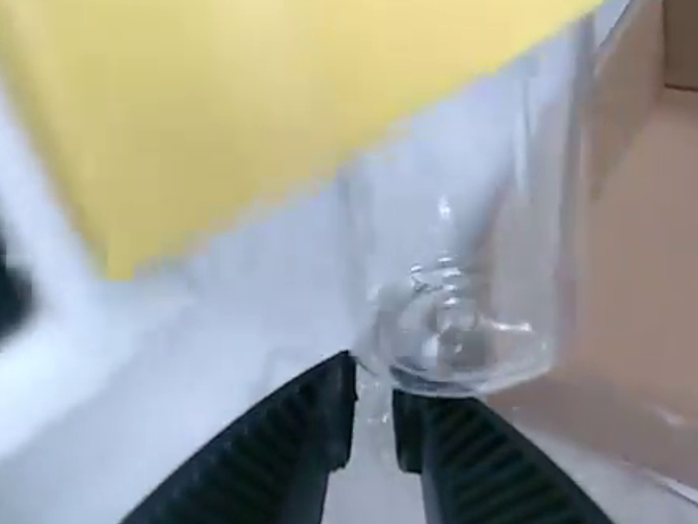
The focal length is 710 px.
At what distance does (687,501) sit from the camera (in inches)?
7.67

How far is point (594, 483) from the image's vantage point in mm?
208

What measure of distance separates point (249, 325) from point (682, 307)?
0.167m

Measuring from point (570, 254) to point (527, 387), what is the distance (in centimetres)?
5.9

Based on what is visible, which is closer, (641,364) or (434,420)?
(434,420)

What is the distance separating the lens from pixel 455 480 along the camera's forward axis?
104mm

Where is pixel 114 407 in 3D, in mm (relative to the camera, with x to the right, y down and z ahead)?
(-92, 58, 292)

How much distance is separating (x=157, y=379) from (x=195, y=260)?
0.206 ft

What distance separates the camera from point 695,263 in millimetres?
242

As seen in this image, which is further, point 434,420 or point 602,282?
point 602,282

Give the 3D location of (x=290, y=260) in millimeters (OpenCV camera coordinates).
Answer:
(-25, -1, 313)

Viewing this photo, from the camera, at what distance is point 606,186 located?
281 mm

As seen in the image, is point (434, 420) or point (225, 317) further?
point (225, 317)

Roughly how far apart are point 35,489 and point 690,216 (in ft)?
0.876

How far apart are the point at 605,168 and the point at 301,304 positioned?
0.449 feet

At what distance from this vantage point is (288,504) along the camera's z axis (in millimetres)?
101

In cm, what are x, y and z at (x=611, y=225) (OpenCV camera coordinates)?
(10.1, -1.4, 26.7)

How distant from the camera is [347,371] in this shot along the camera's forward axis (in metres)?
0.141

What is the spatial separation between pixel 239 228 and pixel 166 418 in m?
0.098

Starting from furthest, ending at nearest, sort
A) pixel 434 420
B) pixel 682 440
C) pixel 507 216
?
pixel 507 216 → pixel 682 440 → pixel 434 420

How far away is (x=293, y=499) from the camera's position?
0.102 metres

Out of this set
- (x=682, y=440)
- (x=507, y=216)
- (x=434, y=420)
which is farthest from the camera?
(x=507, y=216)

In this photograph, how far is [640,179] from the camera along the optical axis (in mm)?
277
